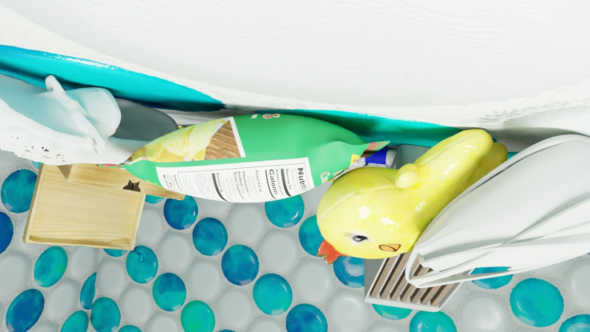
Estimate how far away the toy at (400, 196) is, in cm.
41.4
